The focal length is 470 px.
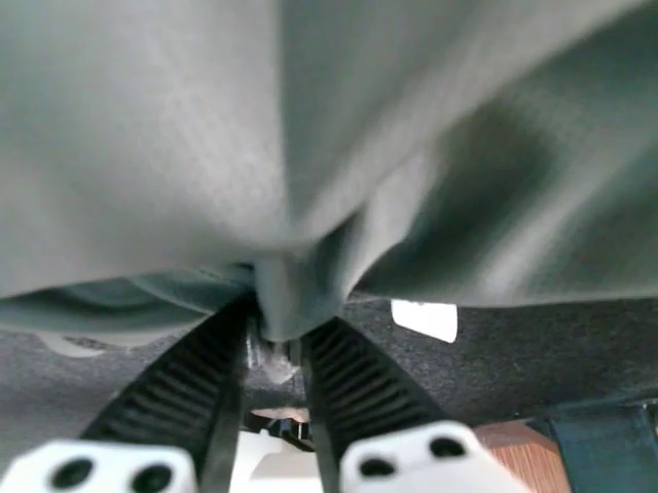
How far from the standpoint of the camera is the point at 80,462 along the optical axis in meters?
0.07

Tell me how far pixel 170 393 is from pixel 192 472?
0.065ft

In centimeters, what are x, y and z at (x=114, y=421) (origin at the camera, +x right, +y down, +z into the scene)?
(-3.5, 3.1, 8.1)

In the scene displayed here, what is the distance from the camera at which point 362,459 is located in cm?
7.4

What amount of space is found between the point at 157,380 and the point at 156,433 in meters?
0.01

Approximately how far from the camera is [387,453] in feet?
0.25

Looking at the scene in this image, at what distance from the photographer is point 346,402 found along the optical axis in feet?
0.29

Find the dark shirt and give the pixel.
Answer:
(307,154)

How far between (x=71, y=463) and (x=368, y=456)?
0.149 feet

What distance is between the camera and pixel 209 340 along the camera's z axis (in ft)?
0.34

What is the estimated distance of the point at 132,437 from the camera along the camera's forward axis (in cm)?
7.9

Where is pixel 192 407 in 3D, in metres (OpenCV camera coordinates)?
(-0.023, 0.031, 0.086)

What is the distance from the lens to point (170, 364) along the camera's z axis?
9.5 centimetres

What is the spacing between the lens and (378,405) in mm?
87
